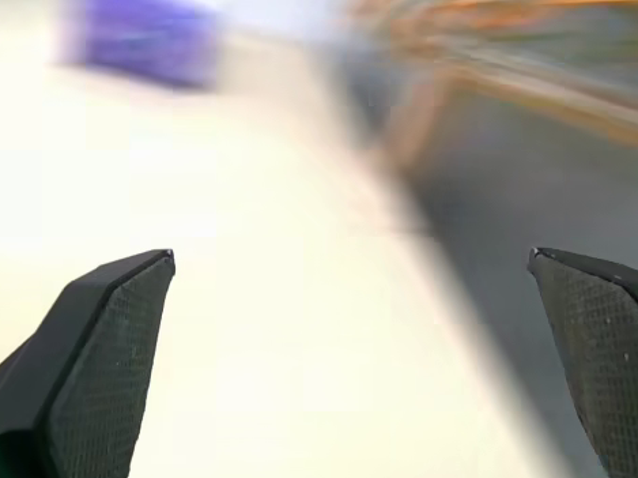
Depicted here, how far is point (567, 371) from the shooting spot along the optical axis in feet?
0.310

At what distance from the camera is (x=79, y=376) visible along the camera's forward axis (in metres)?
0.064

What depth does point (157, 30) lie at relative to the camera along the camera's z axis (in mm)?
454

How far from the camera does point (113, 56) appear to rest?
454 millimetres

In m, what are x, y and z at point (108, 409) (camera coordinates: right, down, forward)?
(-0.028, 0.023, 0.071)

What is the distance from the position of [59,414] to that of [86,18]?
45.8 cm

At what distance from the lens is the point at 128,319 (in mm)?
80

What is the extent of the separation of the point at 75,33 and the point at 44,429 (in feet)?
1.517

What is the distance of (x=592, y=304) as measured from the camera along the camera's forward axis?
0.086 meters

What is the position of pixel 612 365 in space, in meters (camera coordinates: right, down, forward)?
(0.043, 0.018, 0.080)

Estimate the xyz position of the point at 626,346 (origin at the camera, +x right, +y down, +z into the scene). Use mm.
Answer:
(43, 15, 77)

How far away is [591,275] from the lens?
0.285 feet

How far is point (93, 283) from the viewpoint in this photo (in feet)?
0.256

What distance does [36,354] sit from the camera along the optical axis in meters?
0.065
